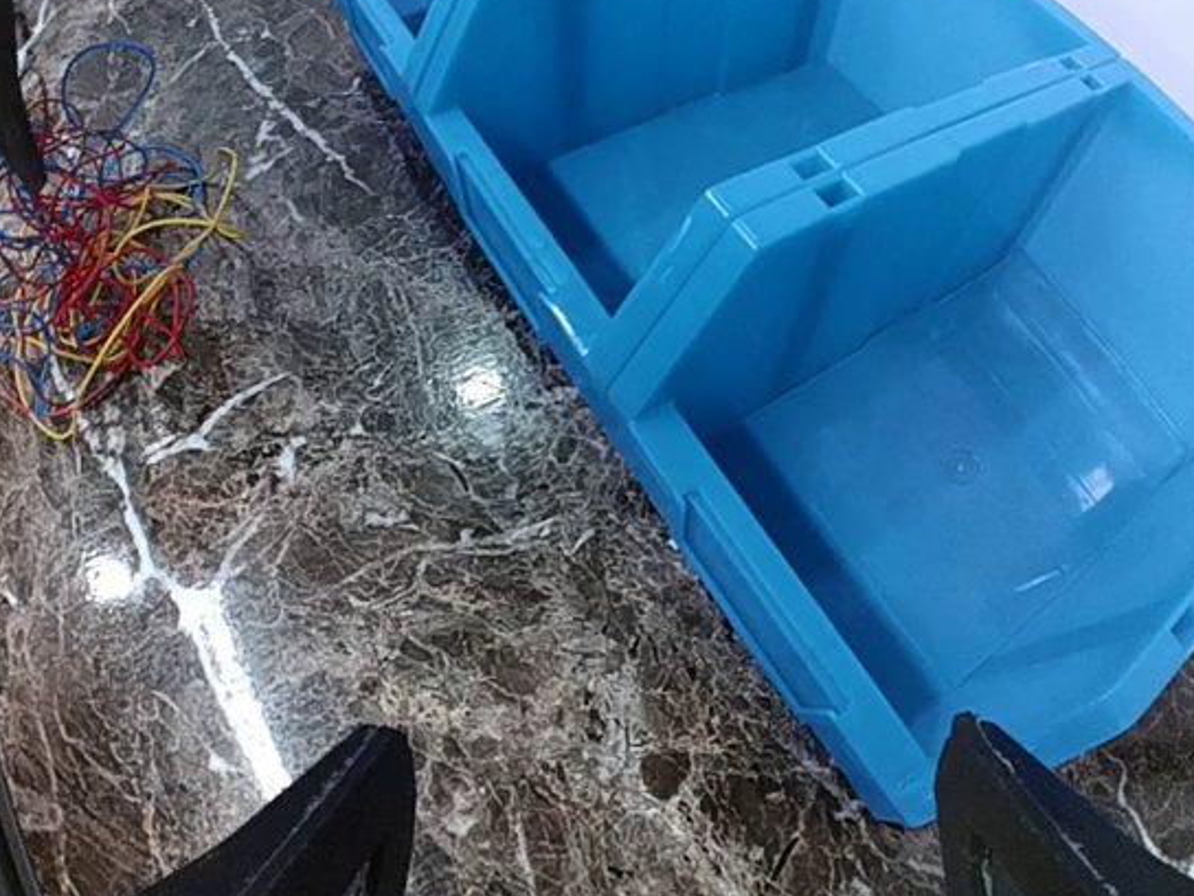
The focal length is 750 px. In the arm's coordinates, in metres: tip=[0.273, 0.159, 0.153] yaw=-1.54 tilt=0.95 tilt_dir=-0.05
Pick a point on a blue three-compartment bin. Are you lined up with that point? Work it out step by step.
Blue three-compartment bin: at (969, 372)
Where the gripper would land if lowered straight down: (626, 768)
Offset right in the picture ≈ 0.138 m
Offset up in the picture ≈ 0.150 m
Picture right, in the arm's axes = (cos(yaw), sin(yaw)) = (cos(-1.54), sin(-1.54)) = (0.031, -1.000)
Picture up, in the arm's axes = (-sin(yaw), cos(yaw)) = (1.000, 0.031)
Move = offset right × picture right + offset up × picture up = 0.138 × (0.031, -1.000) + 0.150 × (1.000, 0.031) = (0.154, -0.133) m
Goal = tip + move = (0.273, 0.159) + (0.154, -0.133) = (0.427, 0.026) m
Distance to move = √(0.154² + (-0.133)²) = 0.203 m
Lined up (within 0.02 m)? 0.203 ≥ 0.02, so no
